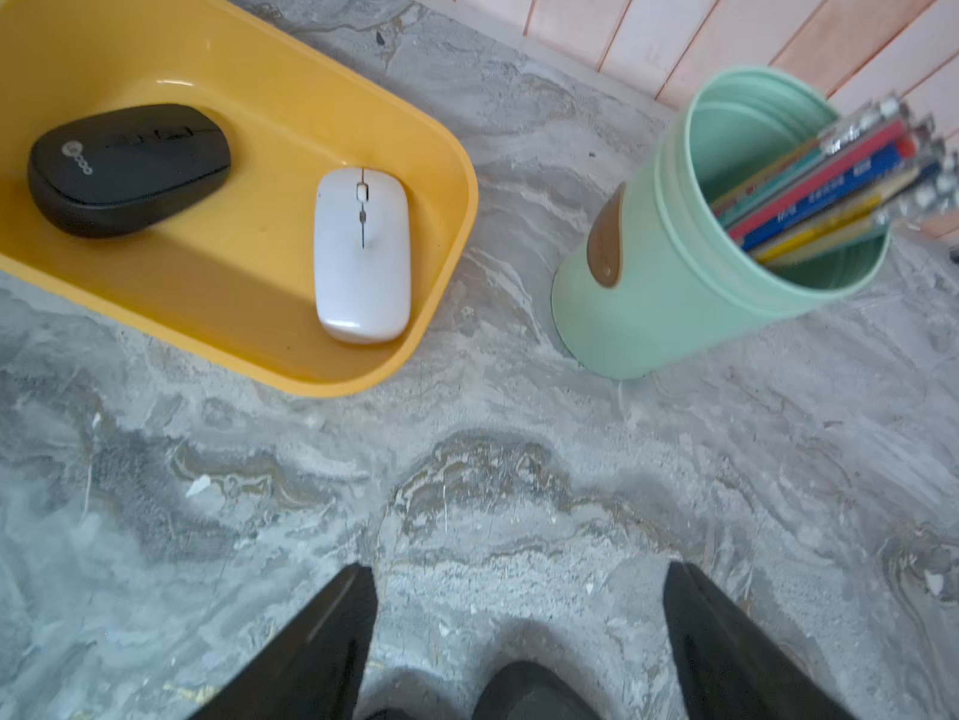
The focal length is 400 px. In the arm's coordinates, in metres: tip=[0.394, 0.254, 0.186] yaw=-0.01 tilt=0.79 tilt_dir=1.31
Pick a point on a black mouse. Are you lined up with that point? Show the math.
Black mouse: at (127, 168)
Where the gripper would land if lowered vertically: (457, 523)
Error right in the image ~ -0.194 m
Error up in the image ~ 0.175 m
Image right, in the arm's axes = (cos(yaw), sin(yaw)) = (cos(-0.01), sin(-0.01)) = (1.000, -0.010)
Image up, in the arm's axes = (-sin(yaw), cos(yaw)) = (0.010, 1.000)
Move = error right * image right + error up * image up = -0.194 * (1.000, -0.010) + 0.175 * (0.010, 1.000) = (-0.192, 0.177) m
Goal = tip + move = (0.394, 0.254) + (-0.192, 0.177) = (0.202, 0.431) m
Distance to move = sqrt((-0.192)**2 + 0.177**2) = 0.261 m
Lined up (within 0.02 m)? 0.261 >= 0.02, so no
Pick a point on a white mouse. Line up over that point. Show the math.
White mouse: at (362, 255)
Where the gripper would land if lowered vertically: (457, 523)
Error right in the image ~ -0.069 m
Error up in the image ~ 0.146 m
Image right, in the arm's axes = (cos(yaw), sin(yaw)) = (cos(-0.01), sin(-0.01)) = (1.000, -0.010)
Image up, in the arm's axes = (-sin(yaw), cos(yaw)) = (0.010, 1.000)
Move = error right * image right + error up * image up = -0.069 * (1.000, -0.010) + 0.146 * (0.010, 1.000) = (-0.068, 0.147) m
Goal = tip + move = (0.394, 0.254) + (-0.068, 0.147) = (0.326, 0.401) m
Distance to move = sqrt((-0.068)**2 + 0.147**2) = 0.162 m
Lined up to begin with (within 0.02 m)? 0.162 >= 0.02, so no
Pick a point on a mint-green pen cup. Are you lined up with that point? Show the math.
Mint-green pen cup: at (656, 299)
Where the gripper would land if lowered vertically: (457, 523)
Error right in the image ~ 0.089 m
Error up in the image ~ 0.111 m
Image right, in the arm's axes = (cos(yaw), sin(yaw)) = (cos(-0.01), sin(-0.01)) = (1.000, -0.010)
Image up, in the arm's axes = (-sin(yaw), cos(yaw)) = (0.010, 1.000)
Move = error right * image right + error up * image up = 0.089 * (1.000, -0.010) + 0.111 * (0.010, 1.000) = (0.090, 0.110) m
Goal = tip + move = (0.394, 0.254) + (0.090, 0.110) = (0.484, 0.364) m
Distance to move = sqrt(0.090**2 + 0.110**2) = 0.142 m
Lined up (within 0.02 m)? 0.142 >= 0.02, so no
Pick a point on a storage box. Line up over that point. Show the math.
Storage box: at (251, 267)
Where the gripper would land if lowered vertically: (457, 523)
Error right in the image ~ -0.138 m
Error up in the image ~ 0.143 m
Image right, in the arm's axes = (cos(yaw), sin(yaw)) = (cos(-0.01), sin(-0.01)) = (1.000, -0.010)
Image up, in the arm's axes = (-sin(yaw), cos(yaw)) = (0.010, 1.000)
Move = error right * image right + error up * image up = -0.138 * (1.000, -0.010) + 0.143 * (0.010, 1.000) = (-0.137, 0.144) m
Goal = tip + move = (0.394, 0.254) + (-0.137, 0.144) = (0.257, 0.398) m
Distance to move = sqrt((-0.137)**2 + 0.144**2) = 0.199 m
Lined up to begin with (within 0.02 m)? 0.199 >= 0.02, so no
